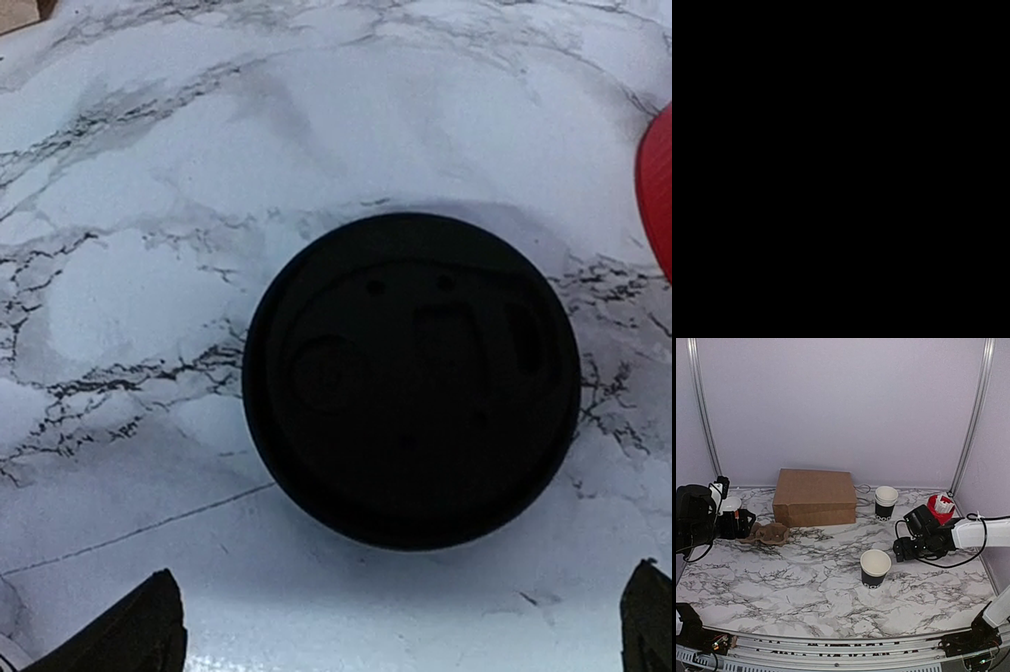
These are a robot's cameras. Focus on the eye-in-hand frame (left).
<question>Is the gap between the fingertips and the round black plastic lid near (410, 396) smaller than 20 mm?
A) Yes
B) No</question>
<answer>B)</answer>
